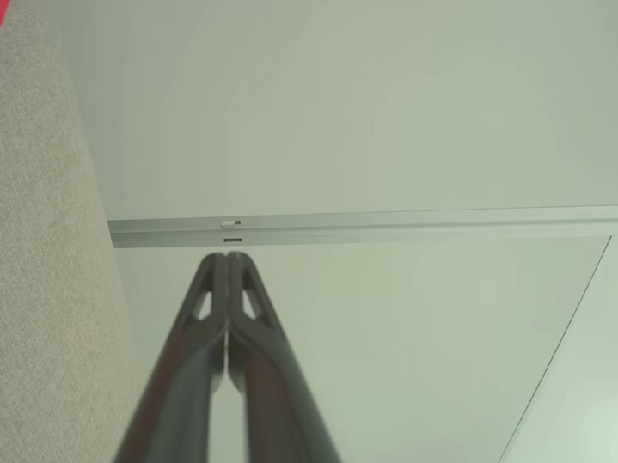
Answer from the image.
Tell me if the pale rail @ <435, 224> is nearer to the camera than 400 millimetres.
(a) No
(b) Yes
(a)
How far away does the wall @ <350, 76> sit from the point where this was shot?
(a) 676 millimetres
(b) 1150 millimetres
(a)
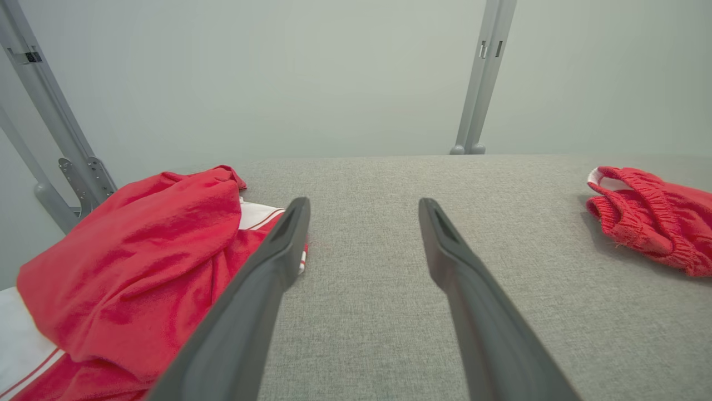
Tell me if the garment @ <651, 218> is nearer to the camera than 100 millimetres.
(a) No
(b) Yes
(a)
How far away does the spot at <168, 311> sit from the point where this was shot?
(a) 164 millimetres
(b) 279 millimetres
(a)
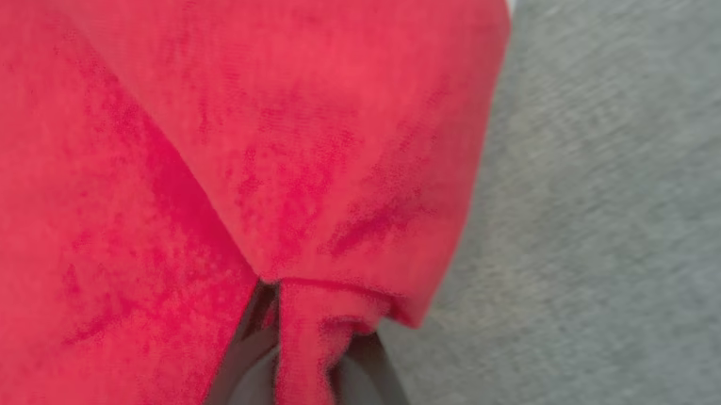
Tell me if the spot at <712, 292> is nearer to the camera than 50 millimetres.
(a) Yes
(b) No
(b)
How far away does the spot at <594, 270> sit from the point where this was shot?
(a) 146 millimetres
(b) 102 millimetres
(b)
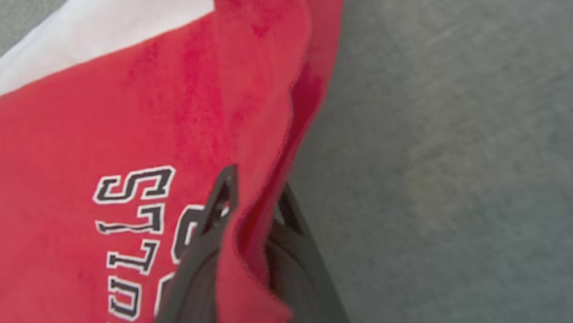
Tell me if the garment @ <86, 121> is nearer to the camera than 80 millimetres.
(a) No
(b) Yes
(a)
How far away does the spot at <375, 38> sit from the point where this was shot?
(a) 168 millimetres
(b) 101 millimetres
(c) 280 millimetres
(b)
